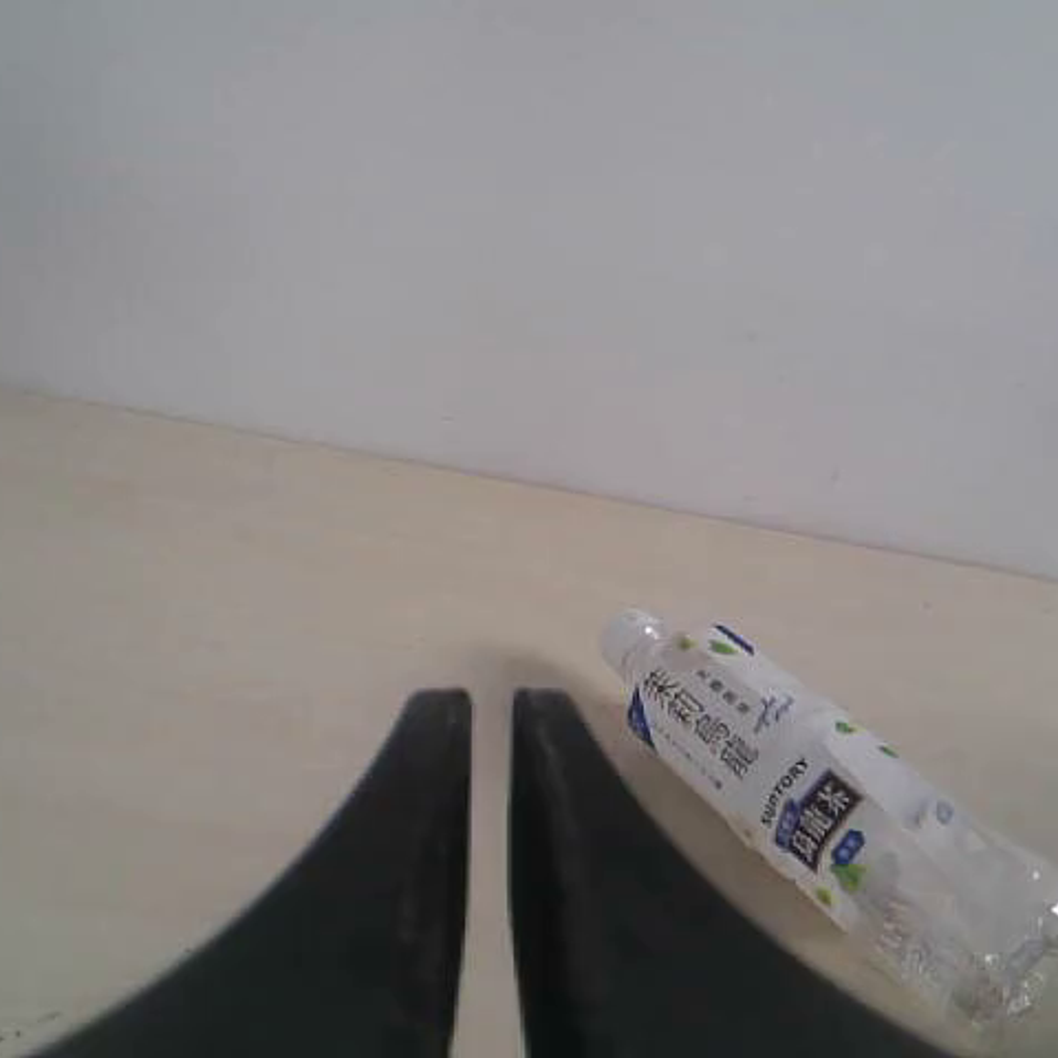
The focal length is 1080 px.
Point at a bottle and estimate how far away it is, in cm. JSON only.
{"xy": [977, 924], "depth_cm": 34.5}
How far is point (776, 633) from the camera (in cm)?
59.5
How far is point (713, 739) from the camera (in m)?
0.42
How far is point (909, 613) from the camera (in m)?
0.65
